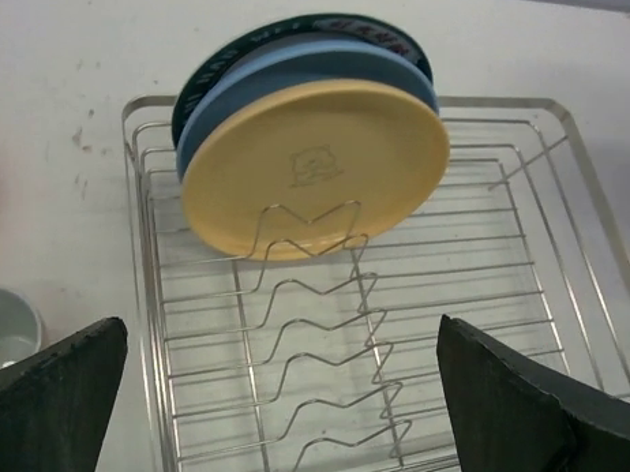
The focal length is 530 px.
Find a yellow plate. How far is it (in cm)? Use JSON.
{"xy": [341, 157], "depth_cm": 39.5}
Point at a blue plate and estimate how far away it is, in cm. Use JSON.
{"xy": [287, 67], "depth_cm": 31.6}
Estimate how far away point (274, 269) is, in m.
0.48
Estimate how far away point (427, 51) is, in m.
0.63
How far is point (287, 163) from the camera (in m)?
0.39
